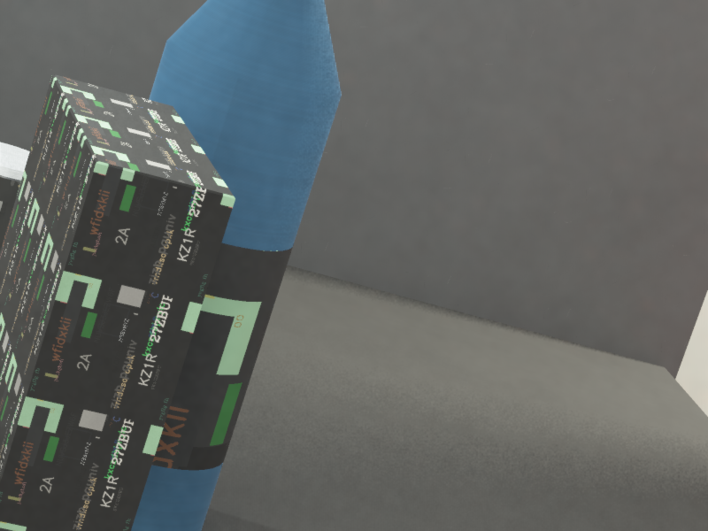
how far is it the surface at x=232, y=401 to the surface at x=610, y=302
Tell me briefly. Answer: Close to 75.3 cm.
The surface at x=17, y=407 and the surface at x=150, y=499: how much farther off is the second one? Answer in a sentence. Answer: The surface at x=150, y=499 is 18.4 cm farther back.
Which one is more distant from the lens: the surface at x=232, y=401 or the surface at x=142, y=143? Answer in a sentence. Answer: The more distant is the surface at x=232, y=401.
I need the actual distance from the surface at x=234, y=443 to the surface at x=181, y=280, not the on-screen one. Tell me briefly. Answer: 41.3 cm
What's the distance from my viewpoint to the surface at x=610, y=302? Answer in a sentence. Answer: The surface at x=610, y=302 sits about 189.3 cm away.
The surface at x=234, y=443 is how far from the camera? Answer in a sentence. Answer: The surface at x=234, y=443 sits about 138.5 cm away.
